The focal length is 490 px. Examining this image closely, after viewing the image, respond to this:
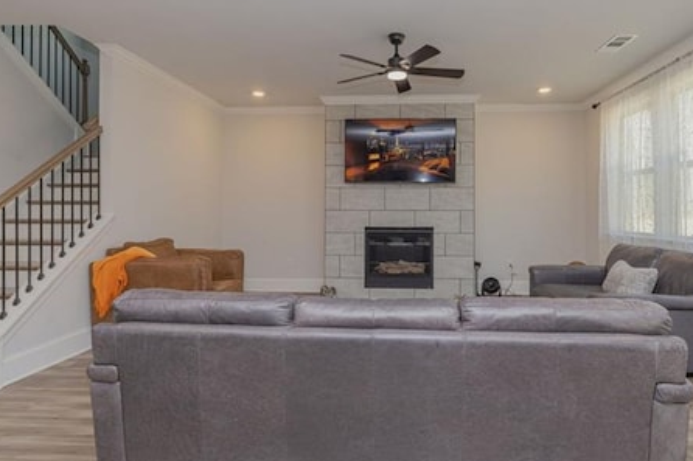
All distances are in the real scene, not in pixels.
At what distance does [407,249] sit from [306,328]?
474 centimetres

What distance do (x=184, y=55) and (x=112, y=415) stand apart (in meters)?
3.85

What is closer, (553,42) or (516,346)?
(516,346)

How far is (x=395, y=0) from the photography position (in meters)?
3.45

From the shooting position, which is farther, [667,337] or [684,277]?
[684,277]

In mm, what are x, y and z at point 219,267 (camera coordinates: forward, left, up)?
(5268, 1318, -390)

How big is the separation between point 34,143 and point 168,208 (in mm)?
1450

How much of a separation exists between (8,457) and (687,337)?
4.07m

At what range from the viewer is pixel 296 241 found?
718cm

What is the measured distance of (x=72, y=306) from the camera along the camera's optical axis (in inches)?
166

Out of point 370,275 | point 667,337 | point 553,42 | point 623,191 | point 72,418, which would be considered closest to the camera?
point 667,337

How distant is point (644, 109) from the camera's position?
486cm

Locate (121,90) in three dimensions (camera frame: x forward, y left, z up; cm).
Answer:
(487, 216, 136)

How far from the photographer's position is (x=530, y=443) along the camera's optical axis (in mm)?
1707

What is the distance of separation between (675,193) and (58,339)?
543 centimetres

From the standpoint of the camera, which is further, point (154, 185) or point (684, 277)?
point (154, 185)

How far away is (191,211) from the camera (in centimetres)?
637

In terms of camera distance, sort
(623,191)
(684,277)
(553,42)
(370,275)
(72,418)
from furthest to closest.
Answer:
(370,275)
(623,191)
(553,42)
(684,277)
(72,418)

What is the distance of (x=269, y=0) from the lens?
139 inches

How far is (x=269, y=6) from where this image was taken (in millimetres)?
3635

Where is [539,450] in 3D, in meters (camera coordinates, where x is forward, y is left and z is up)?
(1.71, -0.70, -0.79)

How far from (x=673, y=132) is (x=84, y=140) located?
5.35 meters

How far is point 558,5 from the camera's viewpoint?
345cm
